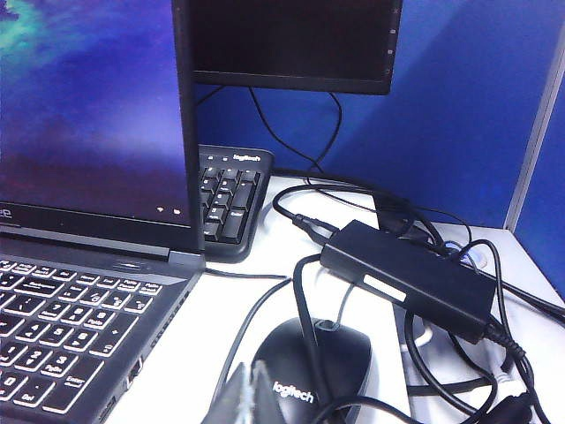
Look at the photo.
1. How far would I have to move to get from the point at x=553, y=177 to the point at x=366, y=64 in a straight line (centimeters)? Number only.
26.1
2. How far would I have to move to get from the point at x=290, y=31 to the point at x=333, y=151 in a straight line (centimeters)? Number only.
18.2
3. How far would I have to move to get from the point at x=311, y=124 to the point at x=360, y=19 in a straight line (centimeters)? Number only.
17.0
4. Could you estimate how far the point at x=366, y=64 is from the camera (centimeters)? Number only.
34.4
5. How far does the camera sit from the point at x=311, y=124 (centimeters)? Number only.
49.0
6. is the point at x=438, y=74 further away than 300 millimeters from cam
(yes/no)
Yes
